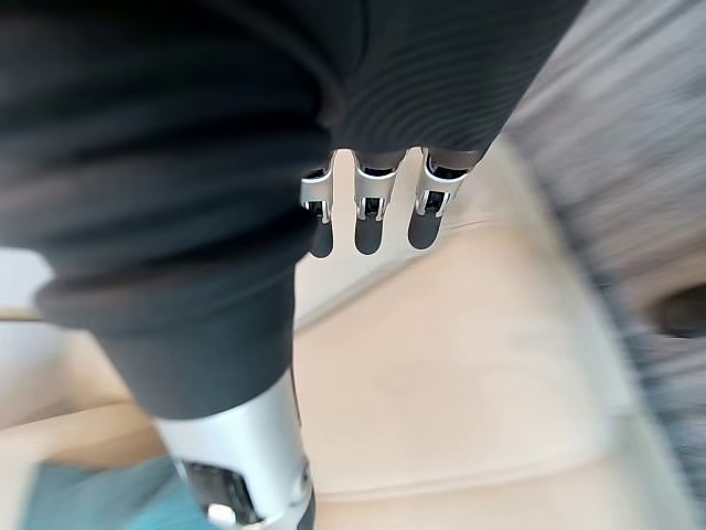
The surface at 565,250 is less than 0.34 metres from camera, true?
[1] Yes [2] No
[2]
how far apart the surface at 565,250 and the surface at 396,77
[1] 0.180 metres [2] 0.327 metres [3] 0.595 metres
[3]
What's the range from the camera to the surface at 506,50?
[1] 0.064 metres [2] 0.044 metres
[1]
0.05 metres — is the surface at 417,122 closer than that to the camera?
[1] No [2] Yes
[1]
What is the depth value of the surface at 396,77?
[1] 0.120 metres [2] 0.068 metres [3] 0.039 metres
[2]
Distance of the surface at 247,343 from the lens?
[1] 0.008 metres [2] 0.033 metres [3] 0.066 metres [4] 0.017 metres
[3]
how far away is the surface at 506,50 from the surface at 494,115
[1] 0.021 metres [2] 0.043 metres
[1]
